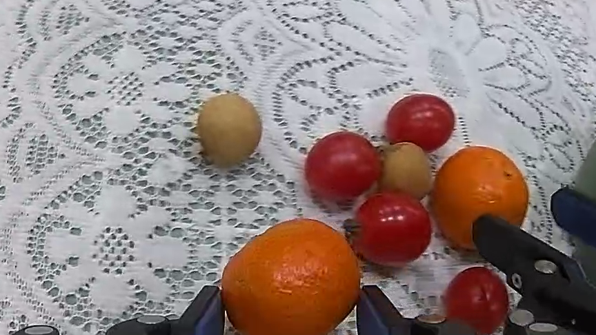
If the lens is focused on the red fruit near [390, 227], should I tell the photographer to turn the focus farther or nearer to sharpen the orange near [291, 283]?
nearer

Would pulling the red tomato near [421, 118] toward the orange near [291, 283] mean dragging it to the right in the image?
no

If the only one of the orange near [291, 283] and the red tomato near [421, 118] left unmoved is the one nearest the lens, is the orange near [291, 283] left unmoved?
yes

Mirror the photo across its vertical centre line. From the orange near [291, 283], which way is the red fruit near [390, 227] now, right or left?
left

